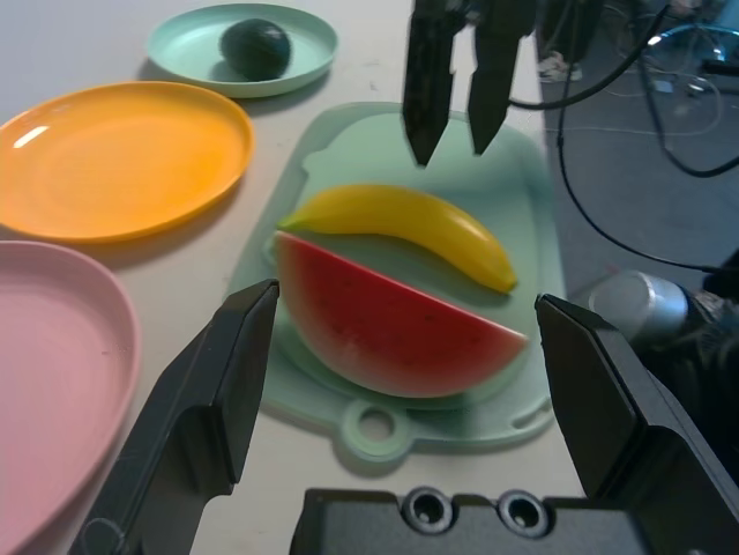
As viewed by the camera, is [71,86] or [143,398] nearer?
[143,398]

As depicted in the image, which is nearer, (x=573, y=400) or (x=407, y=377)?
(x=573, y=400)

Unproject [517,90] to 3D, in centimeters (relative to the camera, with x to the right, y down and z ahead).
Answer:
(16.3, -20.7, 49.7)

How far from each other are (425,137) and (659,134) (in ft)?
7.067

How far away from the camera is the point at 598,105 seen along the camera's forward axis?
2.116m

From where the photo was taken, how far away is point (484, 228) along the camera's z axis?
1.024ft

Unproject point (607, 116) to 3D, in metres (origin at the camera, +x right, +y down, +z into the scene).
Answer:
(1.088, -0.743, 2.056)

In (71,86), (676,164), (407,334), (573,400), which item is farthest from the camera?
(676,164)

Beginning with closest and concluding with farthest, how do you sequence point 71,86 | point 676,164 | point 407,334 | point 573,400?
point 573,400
point 407,334
point 71,86
point 676,164

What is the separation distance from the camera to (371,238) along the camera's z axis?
33.0 centimetres

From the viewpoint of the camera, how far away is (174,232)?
33.0cm

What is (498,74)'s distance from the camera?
28.9cm

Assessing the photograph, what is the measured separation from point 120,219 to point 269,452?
0.684 feet

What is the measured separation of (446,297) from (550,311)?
184 millimetres

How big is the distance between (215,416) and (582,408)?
0.246ft

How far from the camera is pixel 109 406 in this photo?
239 mm

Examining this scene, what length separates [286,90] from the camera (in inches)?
17.90

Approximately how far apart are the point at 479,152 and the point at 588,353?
0.247 m

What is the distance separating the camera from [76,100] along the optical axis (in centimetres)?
40.3

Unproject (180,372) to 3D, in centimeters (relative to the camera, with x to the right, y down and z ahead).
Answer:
(-3.5, 1.8, 8.6)

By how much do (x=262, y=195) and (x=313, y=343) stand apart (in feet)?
0.545

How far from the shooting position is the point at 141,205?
0.341m

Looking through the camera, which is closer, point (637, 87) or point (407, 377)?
point (407, 377)
